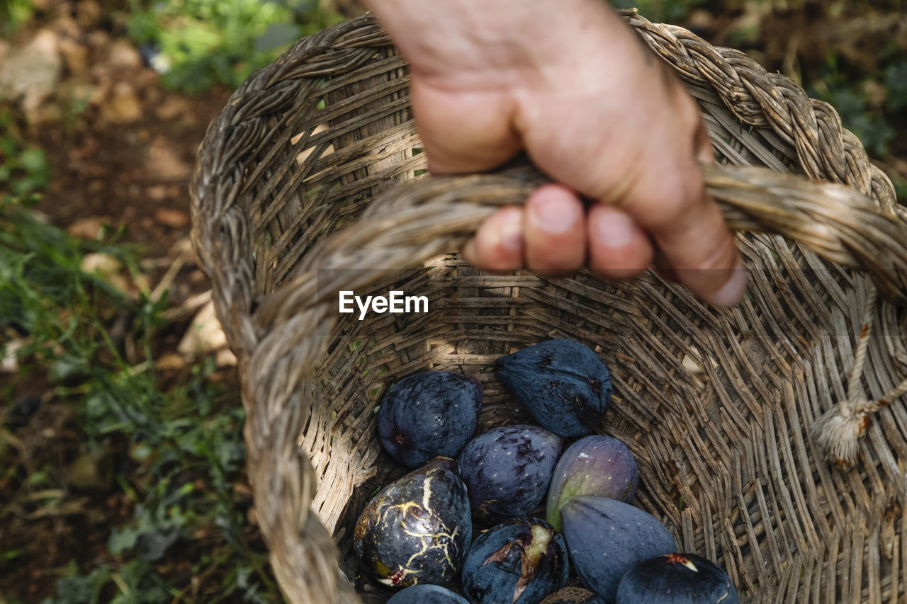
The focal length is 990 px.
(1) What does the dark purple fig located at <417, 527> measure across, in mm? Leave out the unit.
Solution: 48
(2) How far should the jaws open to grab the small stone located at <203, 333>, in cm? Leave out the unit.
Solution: 3.0
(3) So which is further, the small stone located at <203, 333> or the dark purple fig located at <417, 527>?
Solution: small stone
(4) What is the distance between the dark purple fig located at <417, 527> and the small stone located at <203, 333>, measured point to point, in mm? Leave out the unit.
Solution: 238
